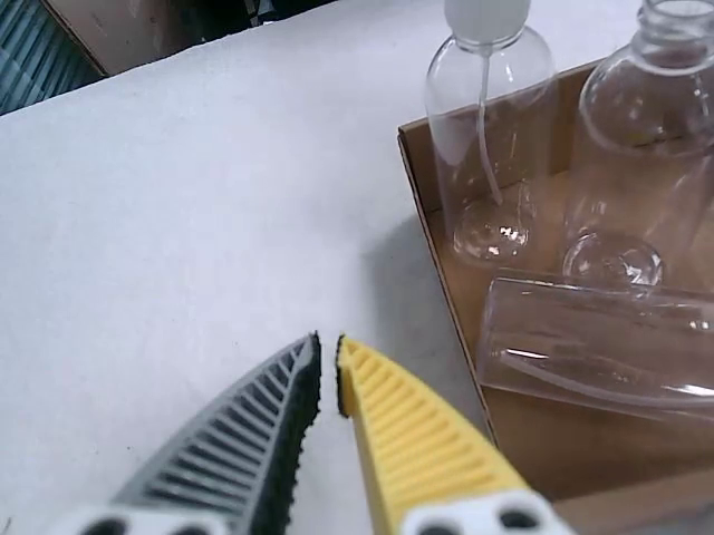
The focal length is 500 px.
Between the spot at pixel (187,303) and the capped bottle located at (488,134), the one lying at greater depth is the spot at pixel (187,303).
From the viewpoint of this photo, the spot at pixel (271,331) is 25.0 cm away.
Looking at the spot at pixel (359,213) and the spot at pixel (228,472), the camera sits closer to the spot at pixel (228,472).
